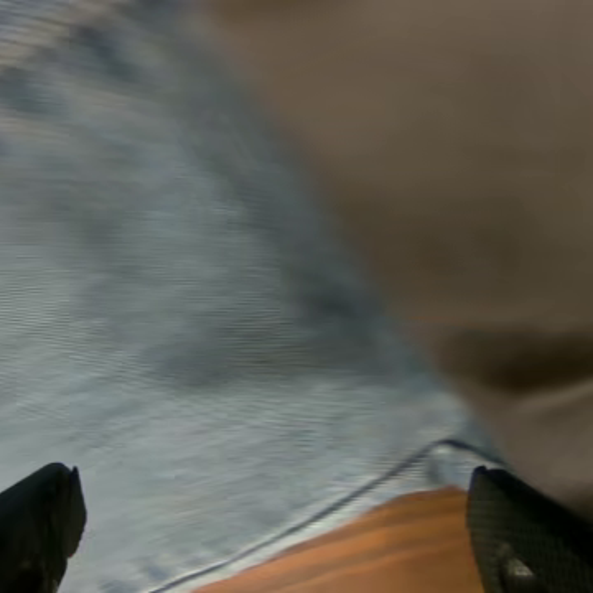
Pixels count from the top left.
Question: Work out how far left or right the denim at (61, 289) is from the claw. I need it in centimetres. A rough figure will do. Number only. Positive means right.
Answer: -4

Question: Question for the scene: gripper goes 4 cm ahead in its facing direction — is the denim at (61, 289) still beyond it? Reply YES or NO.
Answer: NO

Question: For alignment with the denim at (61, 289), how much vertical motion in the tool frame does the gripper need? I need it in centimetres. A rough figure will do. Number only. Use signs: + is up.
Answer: 3

